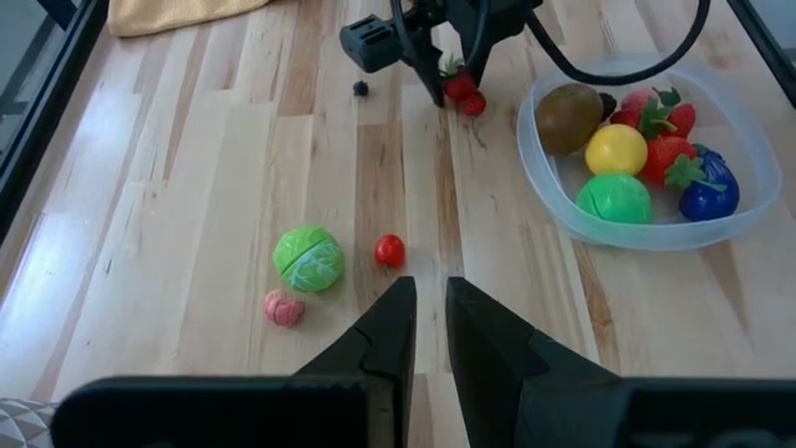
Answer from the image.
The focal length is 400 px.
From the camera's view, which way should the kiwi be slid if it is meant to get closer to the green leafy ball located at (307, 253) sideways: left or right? Left.
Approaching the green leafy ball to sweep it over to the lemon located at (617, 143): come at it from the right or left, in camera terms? Left.
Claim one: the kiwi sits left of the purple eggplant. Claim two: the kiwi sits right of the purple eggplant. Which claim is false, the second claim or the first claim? The second claim.
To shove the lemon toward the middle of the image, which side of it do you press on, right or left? Right.
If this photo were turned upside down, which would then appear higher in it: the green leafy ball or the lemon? The green leafy ball.
